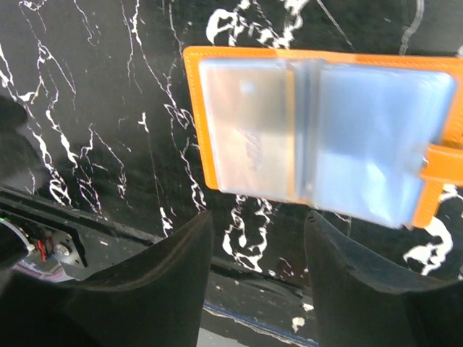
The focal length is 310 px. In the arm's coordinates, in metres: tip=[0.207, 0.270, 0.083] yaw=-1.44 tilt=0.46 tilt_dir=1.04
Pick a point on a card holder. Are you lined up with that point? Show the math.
Card holder: at (325, 126)
Spot straight below the gripper: (292, 155)
Gap right in the image ≈ 0.018 m
Gap up in the image ≈ 0.023 m
Image right, in the arm's axes = (cos(yaw), sin(yaw)) = (cos(-1.44), sin(-1.44)) = (0.130, -0.991)
Image up, in the arm's axes = (-sin(yaw), cos(yaw)) = (0.991, 0.130)
Move = gap right · image right + gap up · image up = 0.018 · (0.130, -0.991) + 0.023 · (0.991, 0.130) = (0.025, -0.015) m
Goal = tip + move = (0.207, 0.270) + (0.025, -0.015) = (0.232, 0.255) m
Distance to move = √(0.025² + (-0.015)²) = 0.029 m
Lined up (within 0.02 m)? 0.029 ≥ 0.02, so no
